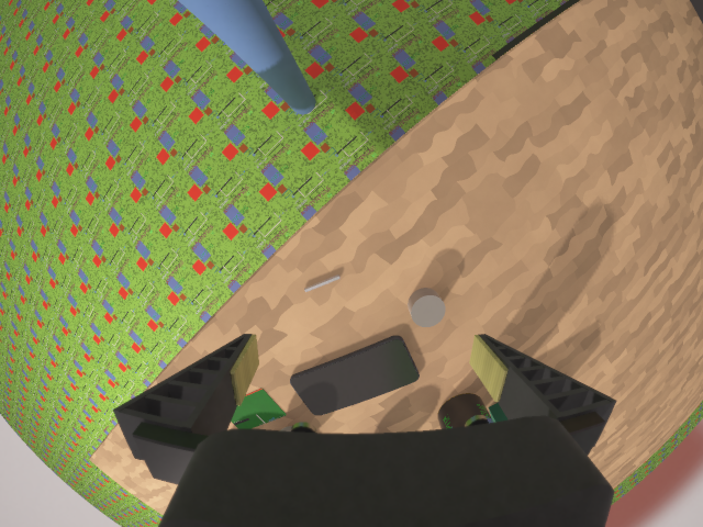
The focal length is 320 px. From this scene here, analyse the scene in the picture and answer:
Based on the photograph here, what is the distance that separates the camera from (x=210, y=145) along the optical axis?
1087 millimetres

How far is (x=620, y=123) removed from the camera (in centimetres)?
27.2

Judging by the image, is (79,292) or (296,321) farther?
(79,292)

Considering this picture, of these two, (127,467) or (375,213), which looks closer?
(375,213)

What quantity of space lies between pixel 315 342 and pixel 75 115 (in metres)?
1.674

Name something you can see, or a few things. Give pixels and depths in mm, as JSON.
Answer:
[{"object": "card", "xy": [256, 411], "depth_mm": 384}, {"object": "phone", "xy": [356, 377], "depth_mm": 357}, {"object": "cylinder", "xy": [426, 307], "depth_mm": 317}]

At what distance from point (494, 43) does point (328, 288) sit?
1252 mm

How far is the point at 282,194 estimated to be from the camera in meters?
1.146

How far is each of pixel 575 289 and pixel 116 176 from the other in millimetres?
1597

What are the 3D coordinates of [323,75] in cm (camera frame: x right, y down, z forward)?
(-10.3, -69.0, 101.7)

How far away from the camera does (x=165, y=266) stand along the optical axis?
4.024 ft

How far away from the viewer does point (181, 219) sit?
3.833 feet

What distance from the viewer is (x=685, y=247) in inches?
12.49

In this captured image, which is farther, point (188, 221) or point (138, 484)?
point (188, 221)

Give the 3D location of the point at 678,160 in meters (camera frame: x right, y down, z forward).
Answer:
(0.498, -0.157, 0.279)

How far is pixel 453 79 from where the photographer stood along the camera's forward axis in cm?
101.6

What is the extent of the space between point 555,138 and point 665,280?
33.0 centimetres

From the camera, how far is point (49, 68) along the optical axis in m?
0.909
